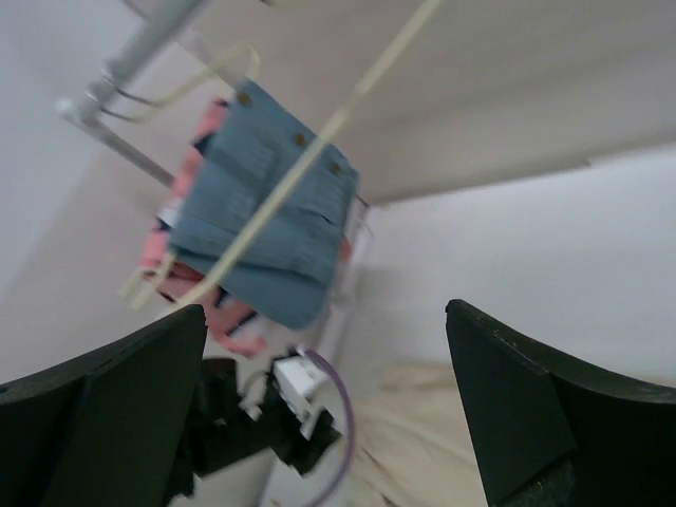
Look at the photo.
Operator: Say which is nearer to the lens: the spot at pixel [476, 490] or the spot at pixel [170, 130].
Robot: The nearer to the camera, of the spot at pixel [476, 490] and the spot at pixel [170, 130], is the spot at pixel [476, 490].
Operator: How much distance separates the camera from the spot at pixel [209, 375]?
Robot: The z-distance from the camera to the spot at pixel [209, 375] is 432 millimetres.
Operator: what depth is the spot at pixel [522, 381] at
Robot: The depth of the spot at pixel [522, 381] is 87 millimetres.
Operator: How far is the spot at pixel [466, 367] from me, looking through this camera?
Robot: The camera is separated from the spot at pixel [466, 367] by 125 millimetres.
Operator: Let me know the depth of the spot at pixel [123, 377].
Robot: Seen from the camera, the spot at pixel [123, 377] lies at a depth of 92 millimetres.
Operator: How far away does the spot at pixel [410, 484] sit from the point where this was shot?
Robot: The distance from the camera to the spot at pixel [410, 484] comes out to 581 millimetres.
